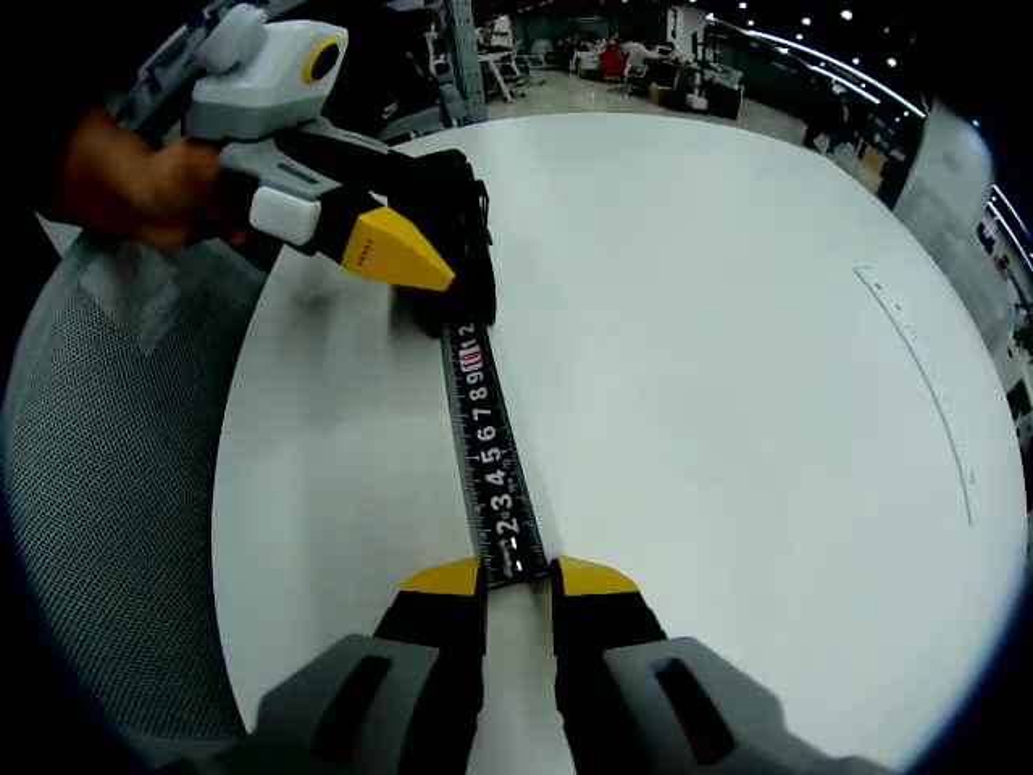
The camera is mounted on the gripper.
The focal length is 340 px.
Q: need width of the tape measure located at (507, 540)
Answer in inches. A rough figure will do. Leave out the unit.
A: 1
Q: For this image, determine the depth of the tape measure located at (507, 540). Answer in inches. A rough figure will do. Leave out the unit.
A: 5
